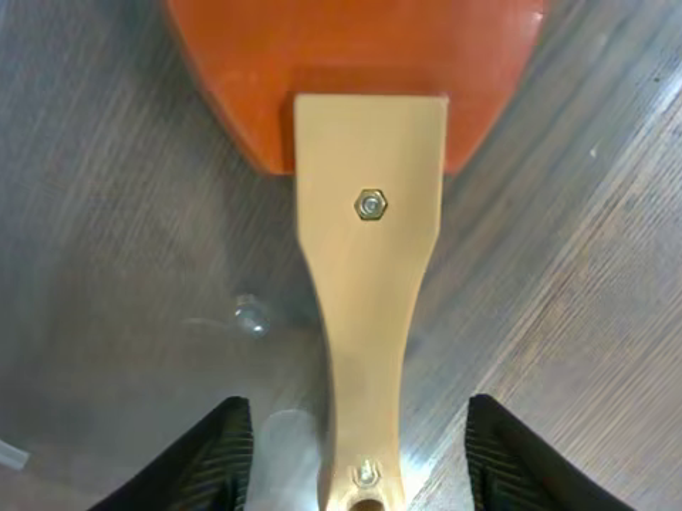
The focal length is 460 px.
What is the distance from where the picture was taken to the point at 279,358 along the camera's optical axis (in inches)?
5.72

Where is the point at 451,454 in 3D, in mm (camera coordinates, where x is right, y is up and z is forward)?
(39, -71, 160)

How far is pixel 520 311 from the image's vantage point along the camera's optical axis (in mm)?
143

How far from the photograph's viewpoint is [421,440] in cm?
15.8

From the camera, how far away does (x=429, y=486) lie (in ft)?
0.541

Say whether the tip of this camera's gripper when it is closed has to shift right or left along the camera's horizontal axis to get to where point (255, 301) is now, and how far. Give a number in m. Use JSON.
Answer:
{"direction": "left", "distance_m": 0.029}

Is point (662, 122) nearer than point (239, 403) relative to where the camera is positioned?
No

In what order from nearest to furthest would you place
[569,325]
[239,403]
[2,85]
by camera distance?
[239,403]
[2,85]
[569,325]

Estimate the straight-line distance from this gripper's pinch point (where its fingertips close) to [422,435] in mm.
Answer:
72

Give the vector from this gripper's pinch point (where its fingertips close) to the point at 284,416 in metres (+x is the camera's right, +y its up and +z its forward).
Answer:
(-0.022, -0.019, 0.057)

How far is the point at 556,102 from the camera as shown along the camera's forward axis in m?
0.123

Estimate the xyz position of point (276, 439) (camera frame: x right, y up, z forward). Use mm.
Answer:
(-22, -62, 155)

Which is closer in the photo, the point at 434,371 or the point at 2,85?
the point at 2,85

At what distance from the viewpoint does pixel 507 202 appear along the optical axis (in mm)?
132

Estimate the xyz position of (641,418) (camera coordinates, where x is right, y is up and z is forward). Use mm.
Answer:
(108, -58, 159)

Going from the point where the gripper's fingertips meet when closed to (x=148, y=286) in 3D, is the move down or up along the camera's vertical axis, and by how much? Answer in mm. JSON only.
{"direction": "up", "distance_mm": 25}

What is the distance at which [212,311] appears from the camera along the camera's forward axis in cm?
14.0

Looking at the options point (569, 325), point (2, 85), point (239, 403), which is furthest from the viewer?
point (569, 325)

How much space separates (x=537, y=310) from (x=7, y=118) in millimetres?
158

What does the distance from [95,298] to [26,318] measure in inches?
0.85

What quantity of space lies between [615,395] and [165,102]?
0.170 meters

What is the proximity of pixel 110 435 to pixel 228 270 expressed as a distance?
0.233 feet

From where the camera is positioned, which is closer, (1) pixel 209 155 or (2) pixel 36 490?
(1) pixel 209 155

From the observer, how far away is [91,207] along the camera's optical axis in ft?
0.422

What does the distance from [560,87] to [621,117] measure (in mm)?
21

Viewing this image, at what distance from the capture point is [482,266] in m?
0.138
